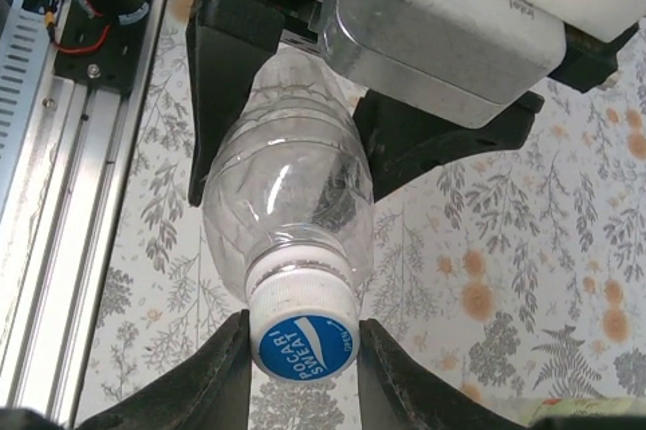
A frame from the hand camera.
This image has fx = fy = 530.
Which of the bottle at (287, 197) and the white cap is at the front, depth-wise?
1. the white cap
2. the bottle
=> 1. the white cap
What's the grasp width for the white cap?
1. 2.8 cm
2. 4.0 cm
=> 1. 2.8 cm
